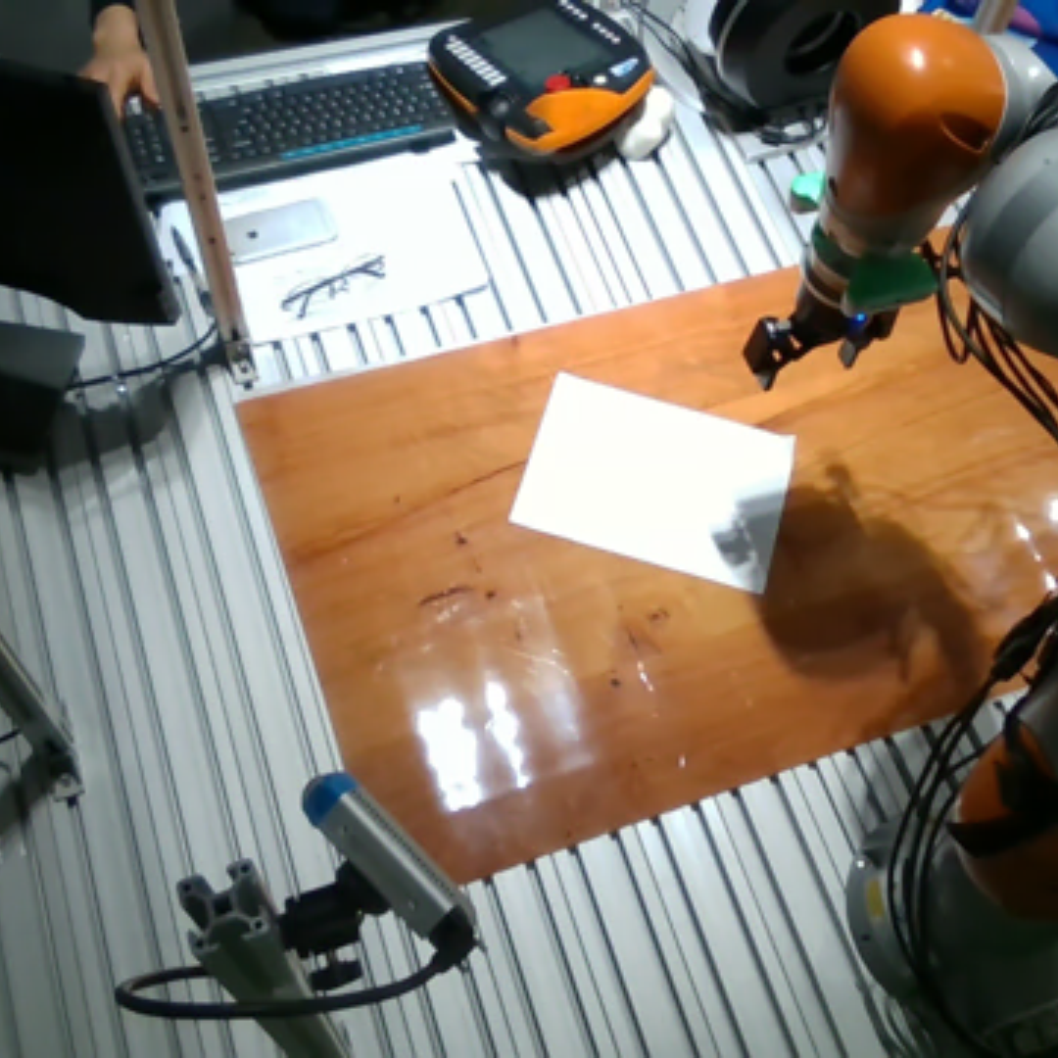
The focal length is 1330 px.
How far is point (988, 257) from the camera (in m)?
0.88
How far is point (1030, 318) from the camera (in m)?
0.86
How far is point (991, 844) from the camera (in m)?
0.96
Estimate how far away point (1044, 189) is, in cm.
85.1
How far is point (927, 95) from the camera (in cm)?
94.7
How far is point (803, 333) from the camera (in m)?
1.25
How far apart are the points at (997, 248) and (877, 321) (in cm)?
44.1
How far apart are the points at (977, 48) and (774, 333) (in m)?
0.33
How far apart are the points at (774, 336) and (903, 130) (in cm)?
29.7
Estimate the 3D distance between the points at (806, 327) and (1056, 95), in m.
0.32
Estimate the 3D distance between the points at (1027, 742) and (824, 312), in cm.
44.6
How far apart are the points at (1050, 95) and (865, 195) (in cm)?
15.0
